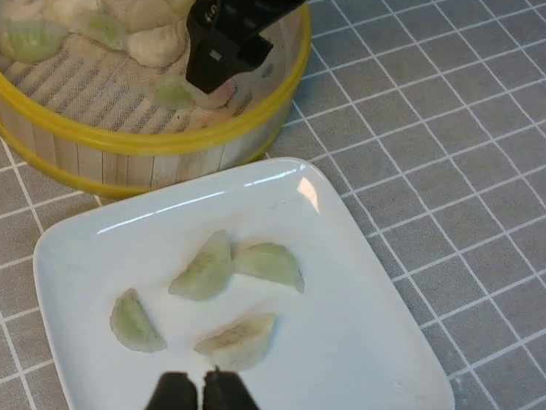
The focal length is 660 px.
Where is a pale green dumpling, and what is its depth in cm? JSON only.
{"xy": [133, 329], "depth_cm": 43.5}
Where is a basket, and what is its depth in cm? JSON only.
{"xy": [113, 164], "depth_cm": 46.3}
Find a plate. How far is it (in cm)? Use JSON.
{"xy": [349, 388], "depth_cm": 44.7}
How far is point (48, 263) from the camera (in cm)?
44.8
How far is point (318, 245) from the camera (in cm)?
49.5
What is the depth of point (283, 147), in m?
0.54
